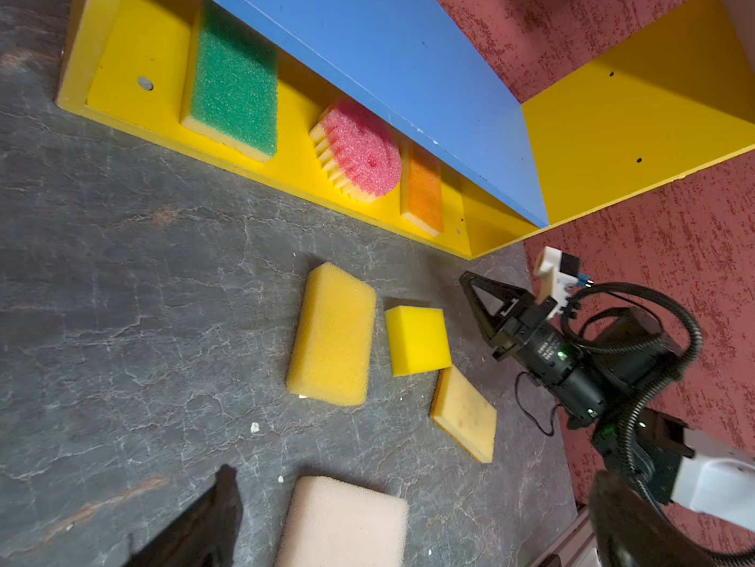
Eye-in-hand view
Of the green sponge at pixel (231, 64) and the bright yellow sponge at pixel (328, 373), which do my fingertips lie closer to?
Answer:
The bright yellow sponge
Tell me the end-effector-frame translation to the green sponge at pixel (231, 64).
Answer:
Left: 15.1 centimetres; up: 10.8 centimetres; forward: 29.4 centimetres
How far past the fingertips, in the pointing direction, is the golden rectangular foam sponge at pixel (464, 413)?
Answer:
Around 27.8 centimetres
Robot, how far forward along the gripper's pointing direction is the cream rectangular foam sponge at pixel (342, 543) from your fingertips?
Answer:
Around 10.7 centimetres
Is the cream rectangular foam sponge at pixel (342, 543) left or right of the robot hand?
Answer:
Left
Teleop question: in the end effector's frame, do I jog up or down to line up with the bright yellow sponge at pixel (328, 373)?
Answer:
Down
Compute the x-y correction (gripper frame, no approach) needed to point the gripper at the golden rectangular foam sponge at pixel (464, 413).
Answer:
Right: 6.5 centimetres; down: 24.8 centimetres
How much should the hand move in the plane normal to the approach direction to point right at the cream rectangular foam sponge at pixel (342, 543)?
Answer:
Left: 5.4 centimetres; down: 20.3 centimetres
